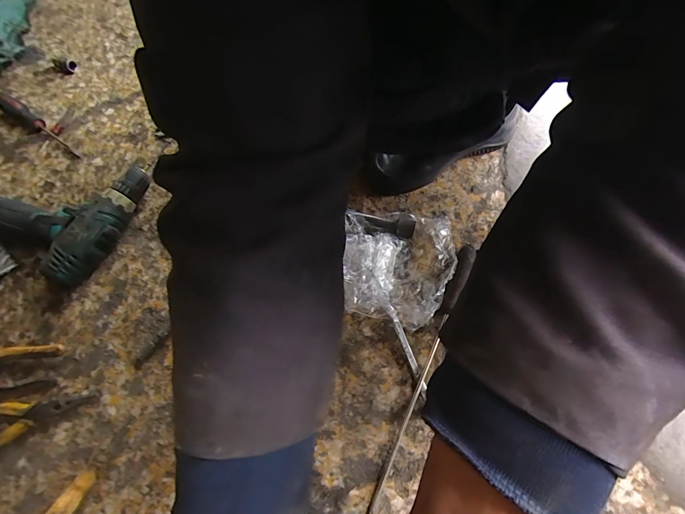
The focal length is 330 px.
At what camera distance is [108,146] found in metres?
0.567

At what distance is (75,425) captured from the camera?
39.5cm

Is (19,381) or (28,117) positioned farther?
(28,117)

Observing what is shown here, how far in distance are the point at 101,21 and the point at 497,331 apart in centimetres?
99.2

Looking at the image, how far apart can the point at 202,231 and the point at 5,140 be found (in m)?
0.706

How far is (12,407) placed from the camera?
1.252 ft

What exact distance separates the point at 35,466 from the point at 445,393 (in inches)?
19.36

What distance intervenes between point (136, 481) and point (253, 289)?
0.367 meters

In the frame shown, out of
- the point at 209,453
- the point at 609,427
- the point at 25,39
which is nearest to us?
the point at 609,427

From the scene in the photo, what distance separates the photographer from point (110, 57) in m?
0.659

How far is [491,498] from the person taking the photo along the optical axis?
0.140 m

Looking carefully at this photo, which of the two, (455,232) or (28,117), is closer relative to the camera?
(455,232)

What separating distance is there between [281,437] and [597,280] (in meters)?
0.160

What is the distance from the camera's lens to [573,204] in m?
0.156

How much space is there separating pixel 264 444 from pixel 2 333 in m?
0.502

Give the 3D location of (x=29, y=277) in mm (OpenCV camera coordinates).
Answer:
(-451, 29, 462)

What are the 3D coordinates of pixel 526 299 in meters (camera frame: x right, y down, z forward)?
(0.083, 0.019, 0.152)

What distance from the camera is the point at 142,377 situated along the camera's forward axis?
0.415m

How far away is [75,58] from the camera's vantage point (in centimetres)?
66.9

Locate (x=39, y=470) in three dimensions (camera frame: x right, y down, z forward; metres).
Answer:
(-0.351, 0.246, 0.375)

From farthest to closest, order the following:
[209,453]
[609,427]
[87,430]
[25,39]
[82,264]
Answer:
[25,39]
[82,264]
[87,430]
[209,453]
[609,427]

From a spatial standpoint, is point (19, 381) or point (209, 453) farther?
point (19, 381)

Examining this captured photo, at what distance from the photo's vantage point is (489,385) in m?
0.149
